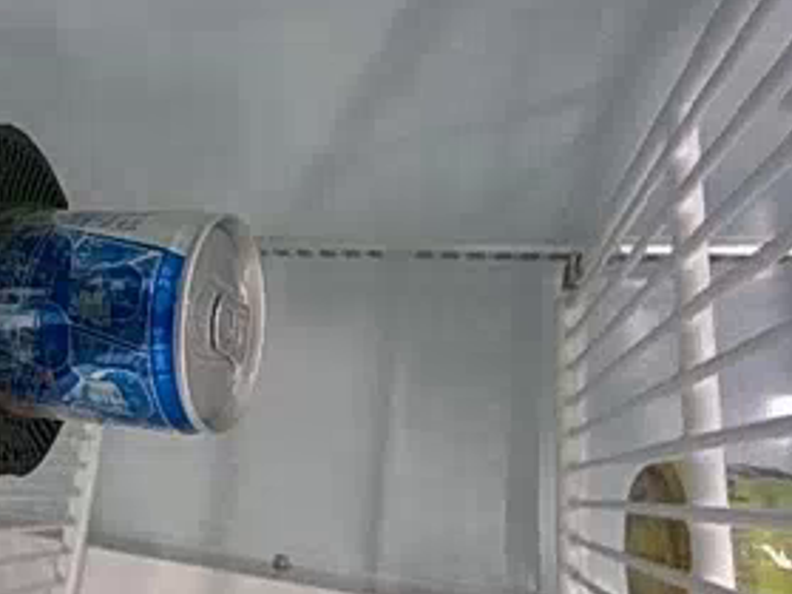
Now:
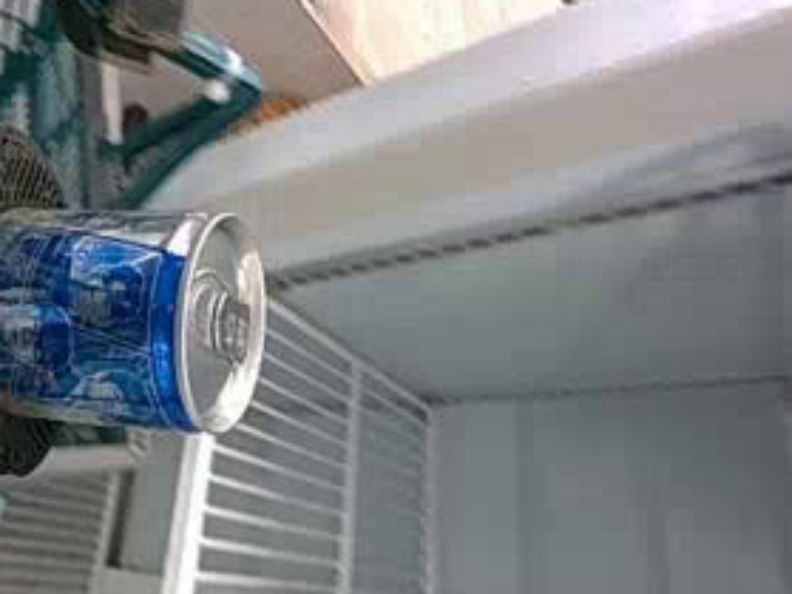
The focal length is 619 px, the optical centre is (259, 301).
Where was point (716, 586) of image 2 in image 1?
[433, 515]
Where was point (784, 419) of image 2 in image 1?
[559, 312]
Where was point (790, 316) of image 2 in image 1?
[627, 141]
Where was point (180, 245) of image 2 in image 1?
moved
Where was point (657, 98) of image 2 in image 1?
out of view
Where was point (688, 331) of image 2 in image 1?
[479, 153]
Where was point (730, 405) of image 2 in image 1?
[496, 288]
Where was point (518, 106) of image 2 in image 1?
out of view
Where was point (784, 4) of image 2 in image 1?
out of view
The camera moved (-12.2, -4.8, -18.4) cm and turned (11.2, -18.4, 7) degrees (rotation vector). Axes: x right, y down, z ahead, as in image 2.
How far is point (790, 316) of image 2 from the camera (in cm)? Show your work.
In image 1: (627, 141)
Lens distortion: small
With the camera's turn undone = (627, 141) rotated by (-11.2, 18.4, -7) degrees = (921, 171)
Parallax in y = 171 - 316 = -145 px
Pixels from centre = 171 - 301 = -130 px
Depth = (focal length * move down - pixels from centre * move ahead) / parallax = (619 * (-4.8) - (-130) * (-18.4)) / (-145) = (-2971.2 - 2392) / (-145) = -5363.2 / (-145) = 37.0 cm
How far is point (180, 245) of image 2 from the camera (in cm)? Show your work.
In image 1: it moved, so can't triangulate
Depth ~ 12.6 cm
